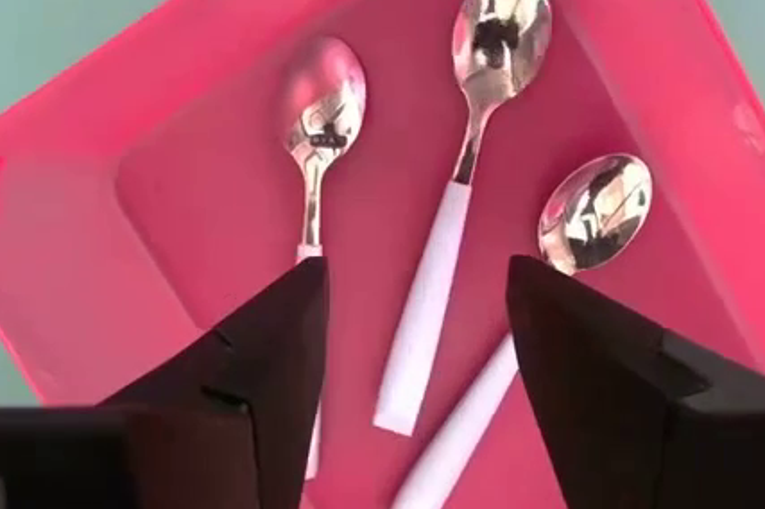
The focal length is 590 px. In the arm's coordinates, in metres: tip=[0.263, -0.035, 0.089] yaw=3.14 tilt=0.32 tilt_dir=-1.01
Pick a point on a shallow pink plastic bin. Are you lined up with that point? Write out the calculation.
Shallow pink plastic bin: pixel (115, 199)
Spot straight below the gripper: (453, 232)
Gap right in the image ≈ -0.120 m
Gap up in the image ≈ 0.009 m
Image right, in the arm's axes = (cos(yaw), sin(yaw)) = (cos(3.14), sin(3.14)) = (-1.000, 0.002)
Image up, in the arm's axes = (-sin(yaw), cos(yaw)) = (-0.002, -1.000)
Move = gap right × image right + gap up × image up = -0.120 × (-1.000, 0.002) + 0.009 × (-0.002, -1.000) = (0.120, -0.009) m
New position = tip + move = (0.263, -0.035) + (0.120, -0.009) = (0.383, -0.044) m
Length of the move = √(0.120² + (-0.009)²) = 0.120 m
Lined up (within 0.02 m)? 0.120 ≥ 0.02, so no
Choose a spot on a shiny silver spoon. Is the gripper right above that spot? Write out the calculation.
Shiny silver spoon: pixel (321, 108)
Spot straight below the gripper: (453, 232)
Gap right in the image ≈ -0.044 m
Gap up in the image ≈ 0.040 m
Image right, in the arm's axes = (cos(yaw), sin(yaw)) = (cos(3.14), sin(3.14)) = (-1.000, 0.002)
Image up, in the arm's axes = (-sin(yaw), cos(yaw)) = (-0.002, -1.000)
Move = gap right × image right + gap up × image up = -0.044 × (-1.000, 0.002) + 0.040 × (-0.002, -1.000) = (0.044, -0.040) m
New position = tip + move = (0.263, -0.035) + (0.044, -0.040) = (0.307, -0.075) m
Length of the move = √(0.044² + (-0.040)²) = 0.059 m
Lined up (within 0.02 m)? 0.059 ≥ 0.02, so no
